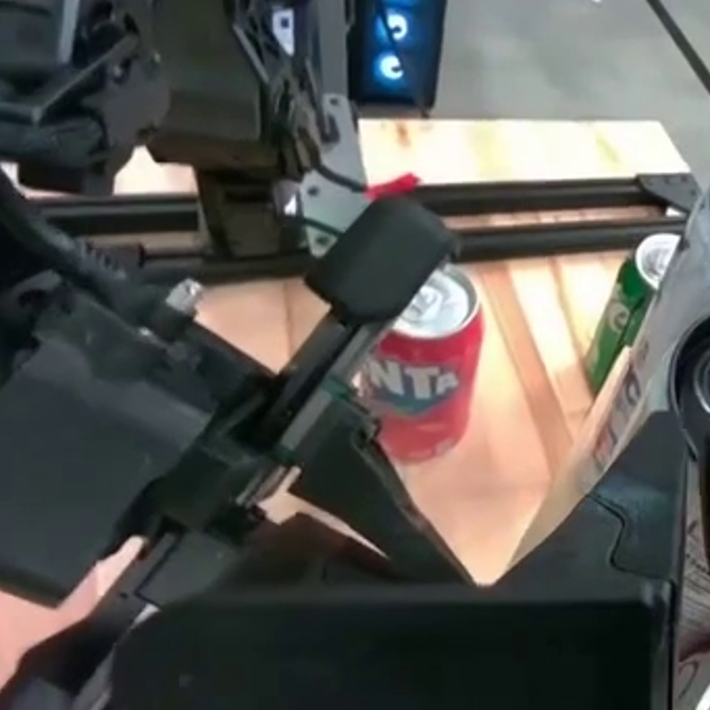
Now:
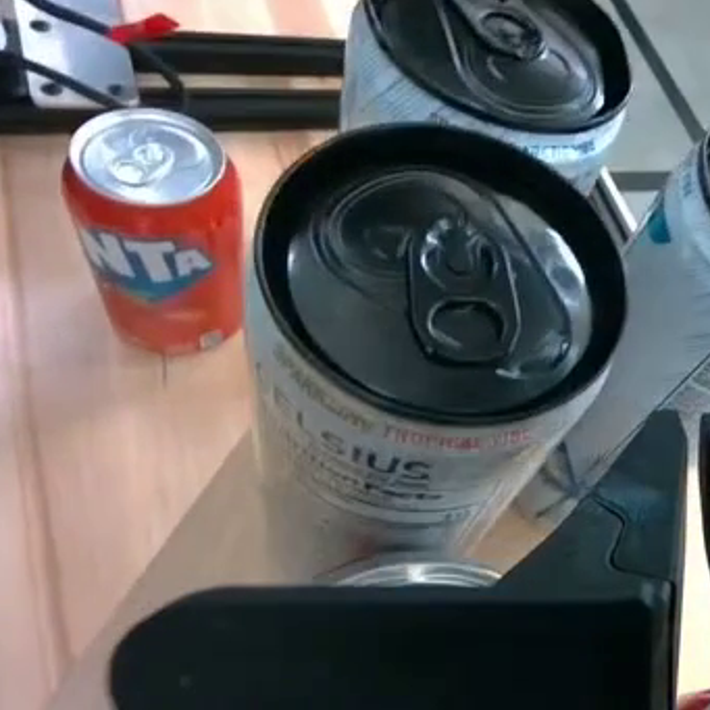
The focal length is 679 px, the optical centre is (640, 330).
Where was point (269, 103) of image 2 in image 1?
[477, 239]
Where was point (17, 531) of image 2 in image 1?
hidden
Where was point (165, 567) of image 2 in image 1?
hidden
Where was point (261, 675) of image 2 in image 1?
on the gripper
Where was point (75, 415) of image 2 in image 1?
hidden
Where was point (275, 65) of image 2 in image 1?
[479, 207]
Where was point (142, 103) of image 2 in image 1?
hidden
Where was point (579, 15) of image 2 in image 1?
out of view
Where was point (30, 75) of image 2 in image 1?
[309, 231]
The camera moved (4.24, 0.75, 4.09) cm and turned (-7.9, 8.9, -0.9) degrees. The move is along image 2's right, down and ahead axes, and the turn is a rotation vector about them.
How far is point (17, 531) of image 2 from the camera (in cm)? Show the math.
In image 1: hidden, so can't triangulate
Depth by eye ≈ 29.4 cm
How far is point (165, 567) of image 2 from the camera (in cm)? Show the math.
In image 1: hidden, so can't triangulate
Depth by eye ≈ 19.1 cm
